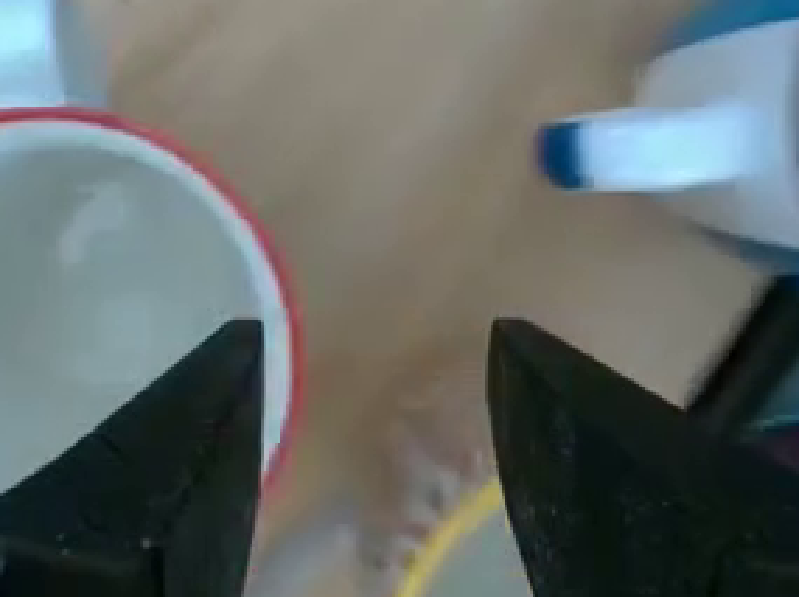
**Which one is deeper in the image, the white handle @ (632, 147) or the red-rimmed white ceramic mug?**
red-rimmed white ceramic mug

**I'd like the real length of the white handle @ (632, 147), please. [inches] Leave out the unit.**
1.6

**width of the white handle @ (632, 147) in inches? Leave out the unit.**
0.6

